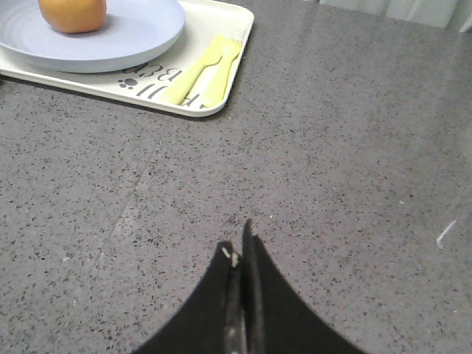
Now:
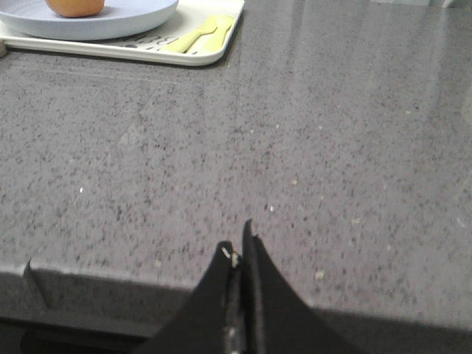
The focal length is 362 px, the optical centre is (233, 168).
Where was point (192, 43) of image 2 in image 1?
[195, 80]
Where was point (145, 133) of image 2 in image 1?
[140, 220]
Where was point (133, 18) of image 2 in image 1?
[135, 54]
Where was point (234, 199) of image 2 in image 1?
hidden
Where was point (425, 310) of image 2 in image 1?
out of view
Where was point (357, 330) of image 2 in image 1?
out of view
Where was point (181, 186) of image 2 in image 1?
[171, 301]
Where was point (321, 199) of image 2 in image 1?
hidden
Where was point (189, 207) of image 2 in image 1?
hidden
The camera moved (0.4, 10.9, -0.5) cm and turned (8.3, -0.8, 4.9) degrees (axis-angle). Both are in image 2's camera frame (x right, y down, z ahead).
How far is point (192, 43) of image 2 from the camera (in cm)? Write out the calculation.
In image 1: (195, 80)
Lens distortion: small
With the camera's turn undone = (195, 80) rotated by (-8.3, 0.8, -4.9) degrees = (196, 137)
Parallax in y = 137 - 43 = 94 px
Pixels from centre = 137 - 168 = -31 px
Depth = (focal length * move down - pixels from centre * move ahead) / parallax = (362 * 10.9 - (-31) * (-0.5)) / 94 = (3945.8 - 15.5) / 94 = 3930.3 / 94 = 41.8 cm
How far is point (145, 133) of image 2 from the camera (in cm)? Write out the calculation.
In image 1: (140, 220)
Lens distortion: small
With the camera's turn undone = (140, 220) rotated by (-8.3, 0.8, -4.9) degrees = (150, 283)
Parallax in y = 283 - 133 = 150 px
Pixels from centre = 283 - 168 = 115 px
Depth = (focal length * move down - pixels from centre * move ahead) / parallax = (362 * 10.9 - 115 * (-0.5)) / 150 = (3945.8 - (-57.5)) / 150 = 4003.3 / 150 = 26.7 cm
